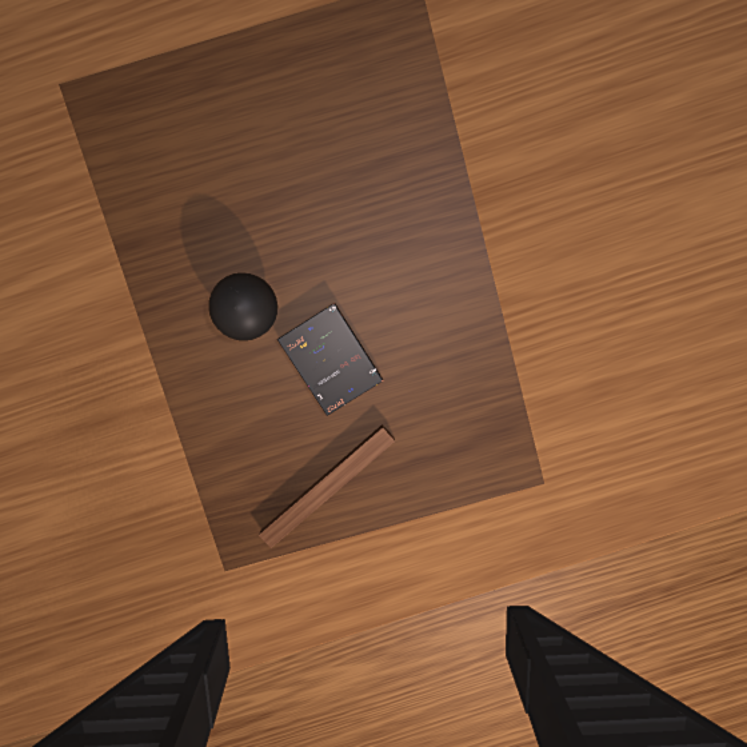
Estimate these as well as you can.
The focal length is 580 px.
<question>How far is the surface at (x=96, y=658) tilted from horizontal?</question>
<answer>0°.</answer>
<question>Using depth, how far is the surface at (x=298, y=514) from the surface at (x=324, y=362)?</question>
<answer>13.5 cm.</answer>
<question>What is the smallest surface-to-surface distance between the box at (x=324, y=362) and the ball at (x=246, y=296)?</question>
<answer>1.2 cm.</answer>
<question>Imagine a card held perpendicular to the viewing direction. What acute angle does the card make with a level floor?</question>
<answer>8°.</answer>
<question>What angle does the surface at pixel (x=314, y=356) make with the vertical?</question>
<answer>90°.</answer>
